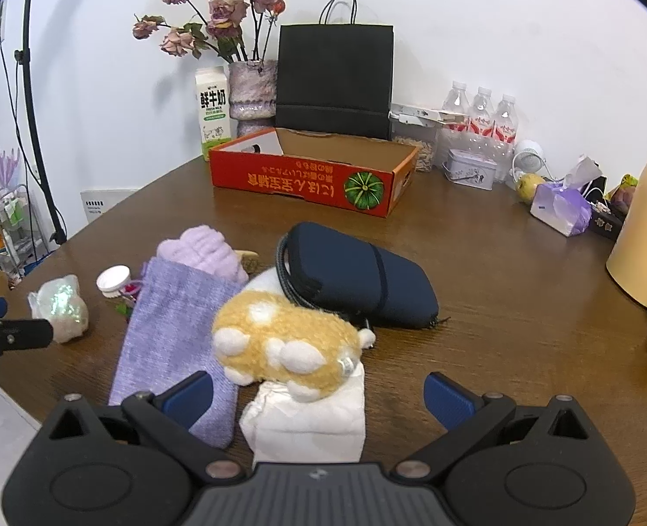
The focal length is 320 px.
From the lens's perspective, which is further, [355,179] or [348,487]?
[355,179]

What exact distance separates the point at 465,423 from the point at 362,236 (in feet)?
1.154

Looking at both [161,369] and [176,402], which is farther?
[161,369]

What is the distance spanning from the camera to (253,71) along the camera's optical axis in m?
0.623

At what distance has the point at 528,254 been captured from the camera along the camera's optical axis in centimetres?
40.6

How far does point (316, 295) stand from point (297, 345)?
2.00 inches

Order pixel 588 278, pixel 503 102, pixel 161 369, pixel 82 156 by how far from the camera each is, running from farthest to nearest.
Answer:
1. pixel 82 156
2. pixel 503 102
3. pixel 588 278
4. pixel 161 369

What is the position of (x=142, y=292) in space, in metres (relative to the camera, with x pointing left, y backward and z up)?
(0.139, -0.221, -0.020)

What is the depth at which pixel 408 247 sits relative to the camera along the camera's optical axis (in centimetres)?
39.4

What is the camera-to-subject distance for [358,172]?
435 millimetres

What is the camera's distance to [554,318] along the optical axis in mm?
291

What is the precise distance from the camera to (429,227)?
44.7 cm

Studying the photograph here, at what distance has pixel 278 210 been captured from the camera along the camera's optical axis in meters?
0.470

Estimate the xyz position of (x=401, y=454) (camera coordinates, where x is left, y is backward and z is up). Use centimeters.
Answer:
(-5.1, -17.8, -12.2)

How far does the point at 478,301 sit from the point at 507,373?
94 mm

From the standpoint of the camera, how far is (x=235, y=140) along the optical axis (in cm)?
57.9

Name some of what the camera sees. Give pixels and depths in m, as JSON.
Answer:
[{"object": "open red cardboard box", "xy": [310, 180], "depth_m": 0.473}, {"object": "black paper bag", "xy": [334, 78], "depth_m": 0.611}, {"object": "tin", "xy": [471, 173], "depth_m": 0.621}, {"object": "tissue pack", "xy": [563, 206], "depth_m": 0.473}, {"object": "white cloth", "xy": [310, 419], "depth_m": 0.186}, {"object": "navy case", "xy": [362, 276], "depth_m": 0.237}]

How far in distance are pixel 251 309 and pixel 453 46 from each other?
2.473 ft
